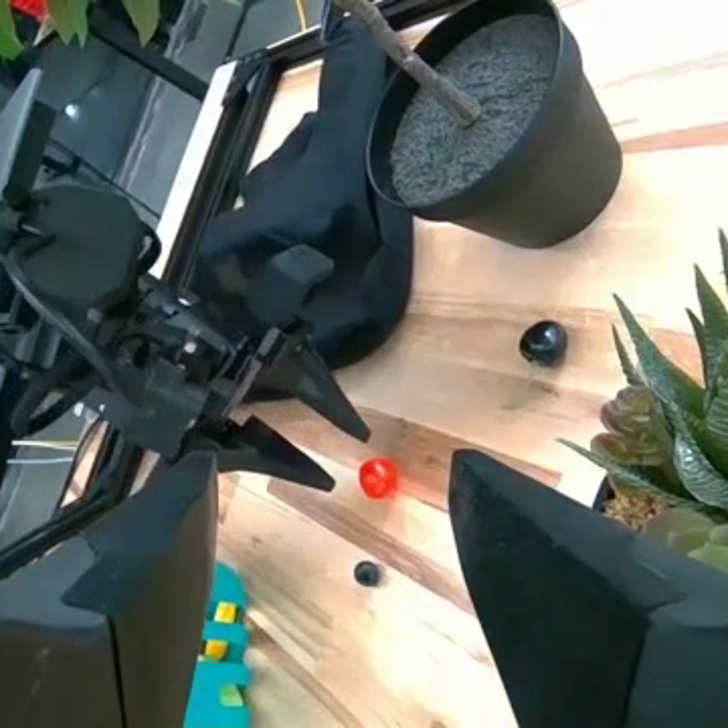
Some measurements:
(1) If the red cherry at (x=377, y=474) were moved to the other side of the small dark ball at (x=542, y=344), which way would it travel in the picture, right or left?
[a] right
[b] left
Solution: [a]
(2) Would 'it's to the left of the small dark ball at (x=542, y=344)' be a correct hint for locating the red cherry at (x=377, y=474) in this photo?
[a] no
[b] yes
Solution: [b]
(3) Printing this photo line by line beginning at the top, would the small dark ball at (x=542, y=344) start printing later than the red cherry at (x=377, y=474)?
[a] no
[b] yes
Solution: [a]
